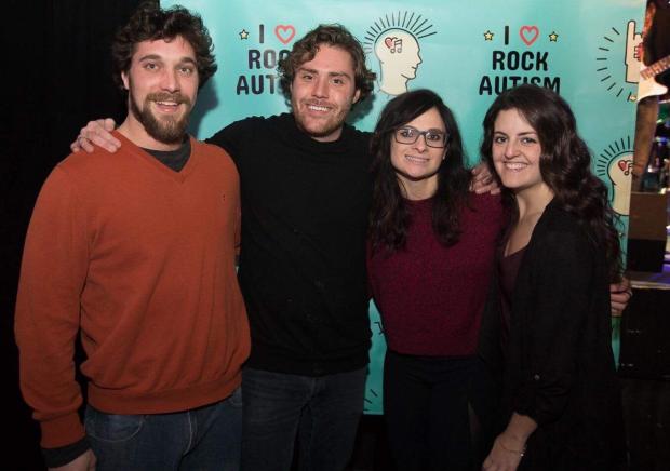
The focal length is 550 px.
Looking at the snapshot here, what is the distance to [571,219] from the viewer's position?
157 cm

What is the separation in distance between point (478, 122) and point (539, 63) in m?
0.36

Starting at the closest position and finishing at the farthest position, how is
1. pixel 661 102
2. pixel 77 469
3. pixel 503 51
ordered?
pixel 77 469 < pixel 503 51 < pixel 661 102

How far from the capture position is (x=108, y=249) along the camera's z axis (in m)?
1.47

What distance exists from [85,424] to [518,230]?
1.44 meters

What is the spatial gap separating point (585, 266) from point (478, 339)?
53 centimetres

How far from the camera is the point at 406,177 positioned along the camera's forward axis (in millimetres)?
2037

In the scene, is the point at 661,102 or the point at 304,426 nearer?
the point at 304,426

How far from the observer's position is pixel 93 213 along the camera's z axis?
56.5 inches

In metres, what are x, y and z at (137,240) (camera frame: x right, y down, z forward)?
(-0.54, 0.01, 1.49)

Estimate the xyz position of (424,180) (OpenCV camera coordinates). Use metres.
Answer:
(0.33, -0.20, 2.04)

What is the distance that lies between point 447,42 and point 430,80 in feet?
0.57

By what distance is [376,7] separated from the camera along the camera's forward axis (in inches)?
92.2

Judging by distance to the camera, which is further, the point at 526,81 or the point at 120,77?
the point at 526,81

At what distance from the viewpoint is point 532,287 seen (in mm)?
1553

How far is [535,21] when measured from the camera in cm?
235

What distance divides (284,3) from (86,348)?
1.60 meters

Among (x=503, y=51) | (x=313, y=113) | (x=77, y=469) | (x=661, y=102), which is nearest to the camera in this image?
(x=77, y=469)

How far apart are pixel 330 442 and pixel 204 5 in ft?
6.00

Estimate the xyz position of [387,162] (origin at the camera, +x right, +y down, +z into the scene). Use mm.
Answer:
(193, -268, 2018)

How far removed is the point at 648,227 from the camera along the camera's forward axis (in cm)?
281

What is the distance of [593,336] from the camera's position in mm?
1513

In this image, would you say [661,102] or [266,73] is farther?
[661,102]
